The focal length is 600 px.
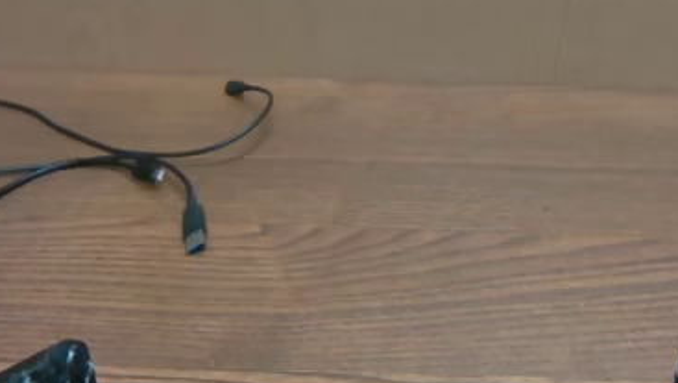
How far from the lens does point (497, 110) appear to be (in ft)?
1.803

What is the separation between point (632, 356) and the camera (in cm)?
30.5

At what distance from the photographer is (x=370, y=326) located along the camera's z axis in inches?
13.02

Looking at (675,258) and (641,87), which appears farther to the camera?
(641,87)

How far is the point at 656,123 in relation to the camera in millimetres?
527

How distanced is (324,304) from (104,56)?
42.3cm

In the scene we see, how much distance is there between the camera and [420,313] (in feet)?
1.106

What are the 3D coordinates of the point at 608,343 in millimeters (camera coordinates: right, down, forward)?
(145, 82, 314)

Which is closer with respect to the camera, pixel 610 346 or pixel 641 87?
pixel 610 346

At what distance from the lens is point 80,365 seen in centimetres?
9.6

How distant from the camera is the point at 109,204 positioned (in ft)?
1.428

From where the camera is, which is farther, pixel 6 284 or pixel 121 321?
pixel 6 284

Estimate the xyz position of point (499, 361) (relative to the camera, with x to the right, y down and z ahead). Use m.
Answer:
(0.083, 0.087, 0.306)

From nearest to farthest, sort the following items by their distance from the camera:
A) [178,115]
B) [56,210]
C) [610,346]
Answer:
[610,346]
[56,210]
[178,115]

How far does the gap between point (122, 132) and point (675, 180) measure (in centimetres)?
45.2

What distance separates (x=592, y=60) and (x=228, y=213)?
39.6 cm

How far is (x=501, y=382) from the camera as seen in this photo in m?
0.296

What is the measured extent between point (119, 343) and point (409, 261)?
16.8 cm

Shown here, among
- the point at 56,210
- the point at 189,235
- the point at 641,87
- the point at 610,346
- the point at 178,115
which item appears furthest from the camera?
the point at 641,87

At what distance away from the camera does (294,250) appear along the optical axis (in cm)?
38.6

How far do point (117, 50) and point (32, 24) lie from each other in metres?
0.086

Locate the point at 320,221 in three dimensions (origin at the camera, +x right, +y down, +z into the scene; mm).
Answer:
(-11, 20, 412)

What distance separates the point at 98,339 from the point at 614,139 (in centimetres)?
42.1
